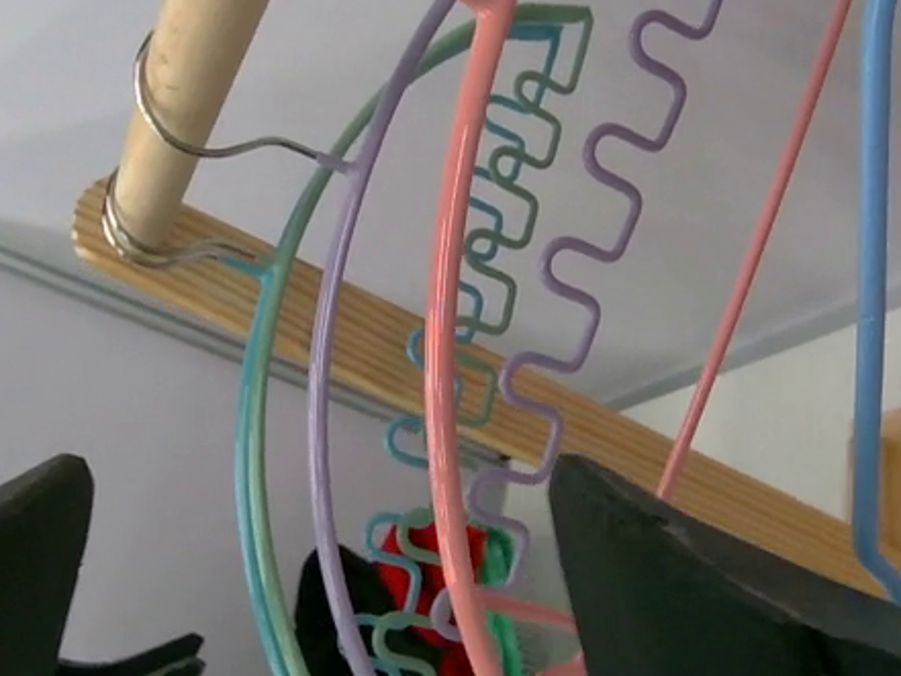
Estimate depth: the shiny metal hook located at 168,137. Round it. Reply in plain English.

Looks like 26 cm.

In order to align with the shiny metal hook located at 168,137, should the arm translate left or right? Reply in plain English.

The shiny metal hook located at 168,137? left.

